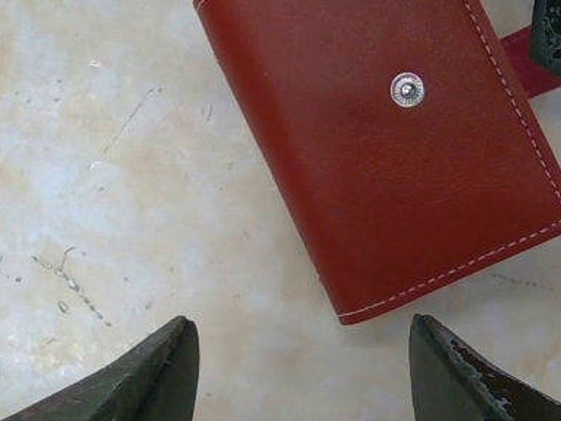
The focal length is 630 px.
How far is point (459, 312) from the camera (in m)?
0.208
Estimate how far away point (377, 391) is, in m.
0.208
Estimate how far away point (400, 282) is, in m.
0.178
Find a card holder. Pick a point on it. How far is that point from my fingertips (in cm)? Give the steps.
Where the fingertips would meet: pixel (303, 332), depth ≈ 14.9 cm
Card holder: pixel (381, 95), depth ≈ 16.6 cm
Forward = object depth - fingertip depth = 16.6 - 14.9 = 1.7 cm
Right of the fingertips ≈ 2.0 cm
Down from the fingertips ≈ -6.0 cm
Total distance = √(forward² + right² + down²) = √(1.7² + 2.0² + (-6.0)²) = 6.5 cm
